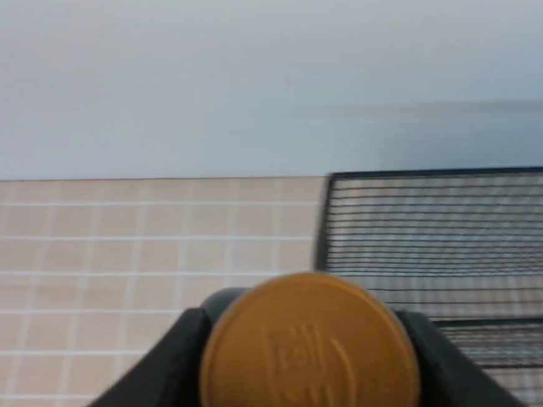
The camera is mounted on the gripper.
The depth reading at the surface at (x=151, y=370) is 0.09 m.
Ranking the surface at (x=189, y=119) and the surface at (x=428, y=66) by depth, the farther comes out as the surface at (x=189, y=119).
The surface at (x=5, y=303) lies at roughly 0.58 m from the camera.
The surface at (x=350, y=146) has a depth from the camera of 0.56 m.
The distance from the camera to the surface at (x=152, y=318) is 0.57 m.
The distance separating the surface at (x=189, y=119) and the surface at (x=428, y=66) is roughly 0.22 m.
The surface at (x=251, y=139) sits 0.55 m from the camera.
